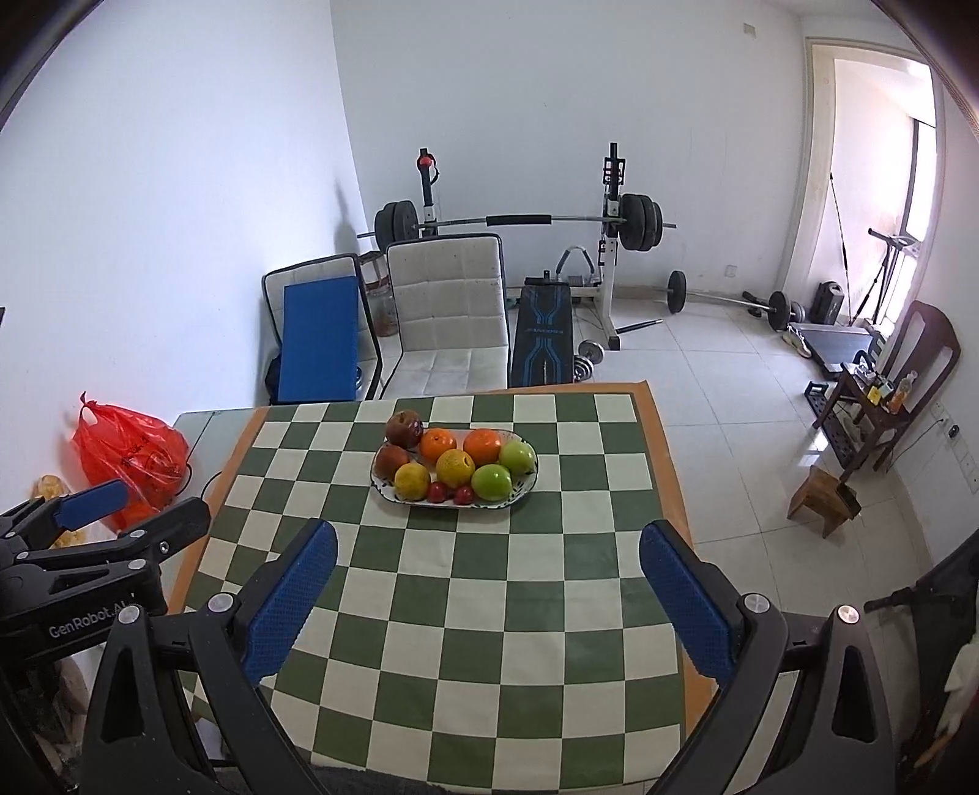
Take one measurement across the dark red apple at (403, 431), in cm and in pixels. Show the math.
Physical span ≈ 6.4 cm
Endpoints: (398, 446), (411, 410)
Span in the image = √((411 − 398)² + (446 − 410)²) = 38 px
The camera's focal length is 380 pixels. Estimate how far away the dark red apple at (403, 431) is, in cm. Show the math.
Depth = focal length × physical span / span in the image = 380 × 6.4 / 38 = 64.0 cm
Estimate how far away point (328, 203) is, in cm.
164.5
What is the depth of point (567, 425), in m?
0.692
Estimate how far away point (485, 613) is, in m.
0.466
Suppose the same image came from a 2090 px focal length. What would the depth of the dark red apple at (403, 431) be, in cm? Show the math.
Depth = focal length × physical span / span in the image = 2090 × 6.4 / 38 = 352.0 cm
